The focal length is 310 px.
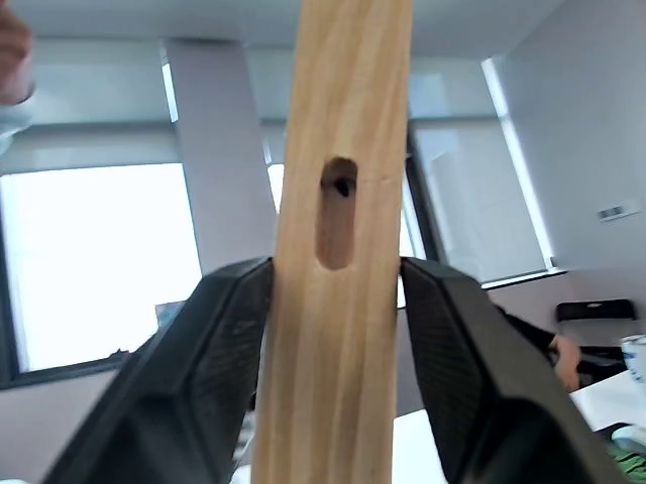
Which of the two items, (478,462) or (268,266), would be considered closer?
(478,462)

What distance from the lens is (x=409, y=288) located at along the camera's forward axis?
0.292 feet

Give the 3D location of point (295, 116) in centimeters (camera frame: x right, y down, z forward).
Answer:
(-1.0, -4.5, 9.9)

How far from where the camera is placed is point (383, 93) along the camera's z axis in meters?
0.097

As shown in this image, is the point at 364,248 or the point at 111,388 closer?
the point at 111,388

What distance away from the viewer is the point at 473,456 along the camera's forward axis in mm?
61

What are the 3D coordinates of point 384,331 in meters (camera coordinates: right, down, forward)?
(0.016, 0.022, 0.089)

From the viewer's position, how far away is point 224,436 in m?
0.066

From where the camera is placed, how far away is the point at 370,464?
3.40 inches

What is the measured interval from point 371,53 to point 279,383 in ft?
0.347

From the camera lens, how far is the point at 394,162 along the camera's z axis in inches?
3.71

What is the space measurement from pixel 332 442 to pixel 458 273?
5.9 centimetres

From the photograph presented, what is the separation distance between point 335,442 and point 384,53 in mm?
119

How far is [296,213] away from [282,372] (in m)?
0.048

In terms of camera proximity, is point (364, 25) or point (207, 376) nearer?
point (207, 376)

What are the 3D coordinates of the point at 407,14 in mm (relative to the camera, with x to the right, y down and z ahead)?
(26, -79, 100)

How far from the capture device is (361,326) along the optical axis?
0.089 metres

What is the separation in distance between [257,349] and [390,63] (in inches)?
3.78

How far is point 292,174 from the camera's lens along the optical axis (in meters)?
0.096

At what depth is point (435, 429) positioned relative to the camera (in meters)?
0.073
